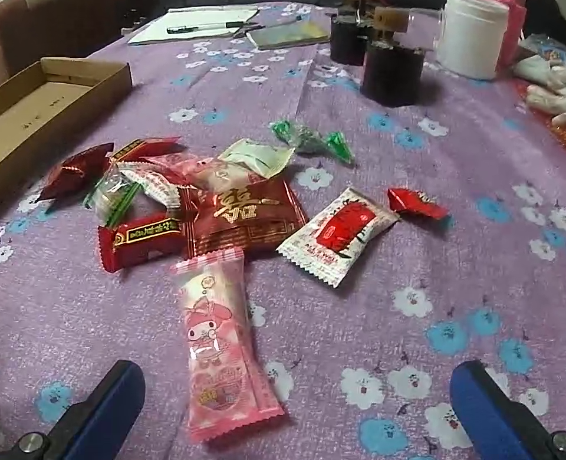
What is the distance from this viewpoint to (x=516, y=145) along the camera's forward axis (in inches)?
10.79

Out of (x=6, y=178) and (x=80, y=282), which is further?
(x=6, y=178)

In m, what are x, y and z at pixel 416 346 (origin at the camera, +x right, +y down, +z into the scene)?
(0.066, 0.057, 0.164)

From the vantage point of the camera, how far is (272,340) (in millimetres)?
169

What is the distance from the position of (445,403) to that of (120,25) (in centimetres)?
185.3

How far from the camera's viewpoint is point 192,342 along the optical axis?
0.497 ft

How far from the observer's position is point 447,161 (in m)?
0.267

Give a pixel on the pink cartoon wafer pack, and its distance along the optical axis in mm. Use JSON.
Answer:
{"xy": [220, 344], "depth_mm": 151}

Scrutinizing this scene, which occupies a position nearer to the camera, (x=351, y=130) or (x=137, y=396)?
(x=137, y=396)

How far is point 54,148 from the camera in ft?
0.982

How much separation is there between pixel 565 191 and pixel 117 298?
13.34 inches

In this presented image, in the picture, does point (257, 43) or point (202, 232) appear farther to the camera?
point (257, 43)

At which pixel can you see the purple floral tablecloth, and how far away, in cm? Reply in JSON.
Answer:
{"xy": [507, 224], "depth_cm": 21.8}

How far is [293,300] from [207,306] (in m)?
0.046

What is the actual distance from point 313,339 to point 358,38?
0.354 metres

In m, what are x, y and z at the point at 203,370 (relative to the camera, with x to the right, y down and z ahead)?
(-0.035, 0.059, 0.144)

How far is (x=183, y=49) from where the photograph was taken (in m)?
0.473

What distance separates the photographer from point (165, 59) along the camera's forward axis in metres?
0.447

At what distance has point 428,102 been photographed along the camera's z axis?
0.324 m
